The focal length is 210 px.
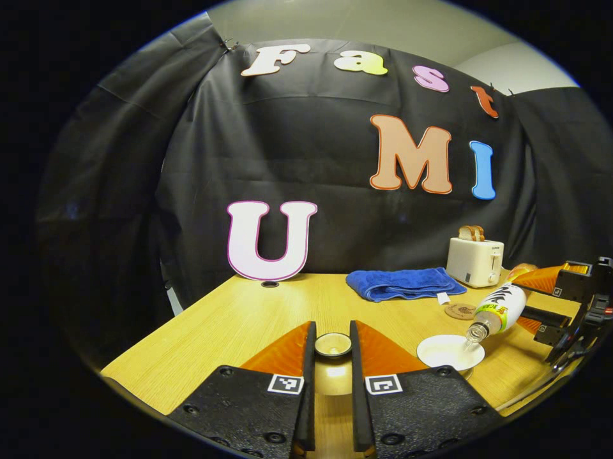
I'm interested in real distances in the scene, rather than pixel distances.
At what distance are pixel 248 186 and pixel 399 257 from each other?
607 mm

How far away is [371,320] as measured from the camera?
345 mm

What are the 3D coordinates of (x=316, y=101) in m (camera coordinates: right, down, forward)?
(0.019, -0.546, 0.631)

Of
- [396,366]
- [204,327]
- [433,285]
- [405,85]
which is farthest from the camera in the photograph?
[405,85]

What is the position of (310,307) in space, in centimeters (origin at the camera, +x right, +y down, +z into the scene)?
(0.5, 19.4, 41.8)

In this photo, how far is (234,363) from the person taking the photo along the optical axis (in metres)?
0.202

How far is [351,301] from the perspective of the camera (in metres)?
0.454

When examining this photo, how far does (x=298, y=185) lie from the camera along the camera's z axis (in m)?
0.666

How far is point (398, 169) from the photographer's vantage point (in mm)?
645

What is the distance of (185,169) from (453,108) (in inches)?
43.94

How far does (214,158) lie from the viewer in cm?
62.9

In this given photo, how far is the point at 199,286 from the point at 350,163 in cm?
70.4

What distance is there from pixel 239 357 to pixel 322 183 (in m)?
0.599

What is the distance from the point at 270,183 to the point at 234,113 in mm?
364

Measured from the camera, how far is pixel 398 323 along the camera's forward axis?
0.324 metres

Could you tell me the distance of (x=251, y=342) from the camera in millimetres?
264

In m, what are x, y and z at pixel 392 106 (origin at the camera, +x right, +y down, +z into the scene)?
(0.322, -0.566, 0.629)

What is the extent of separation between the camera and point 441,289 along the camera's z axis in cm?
45.0

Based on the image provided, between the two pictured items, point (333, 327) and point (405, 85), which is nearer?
point (333, 327)

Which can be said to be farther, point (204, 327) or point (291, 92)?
point (291, 92)

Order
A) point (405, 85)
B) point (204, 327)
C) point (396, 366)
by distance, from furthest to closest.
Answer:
point (405, 85) → point (204, 327) → point (396, 366)

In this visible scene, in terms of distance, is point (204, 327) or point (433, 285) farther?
point (433, 285)

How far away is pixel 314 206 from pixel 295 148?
239 mm
